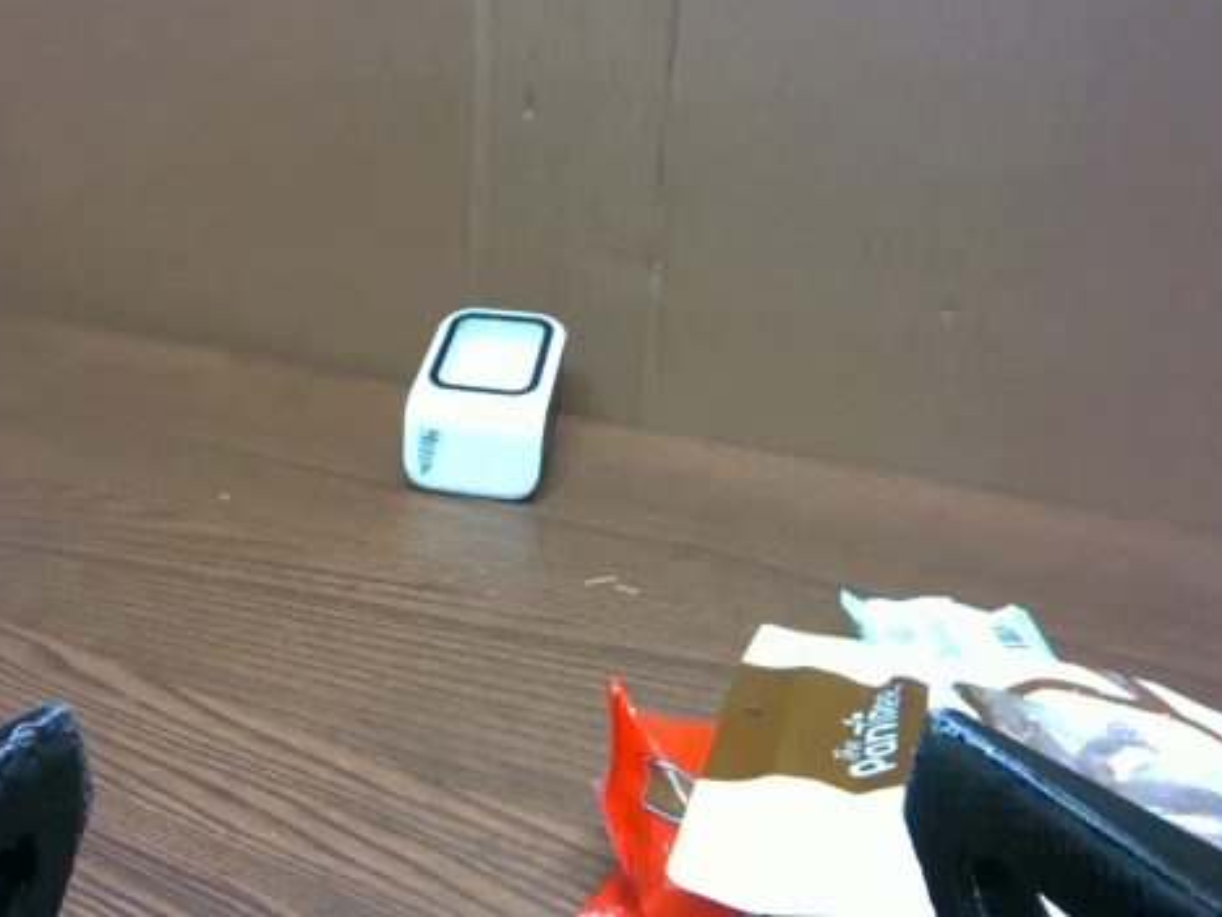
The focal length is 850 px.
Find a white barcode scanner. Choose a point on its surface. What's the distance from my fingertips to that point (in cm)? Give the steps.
Where the fingertips would meet: at (492, 754), depth ≈ 9.5 cm
White barcode scanner: at (481, 395), depth ≈ 53.3 cm
Forward = object depth - fingertip depth = 53.3 - 9.5 = 43.8 cm
Right of the fingertips ≈ -0.7 cm
Down from the fingertips ≈ -6.4 cm
Total distance = √(forward² + right² + down²) = √(43.8² + (-0.7)² + (-6.4)²) = 44.3 cm
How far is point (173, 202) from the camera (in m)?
0.773
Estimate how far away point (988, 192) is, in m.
0.502
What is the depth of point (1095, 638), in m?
0.419
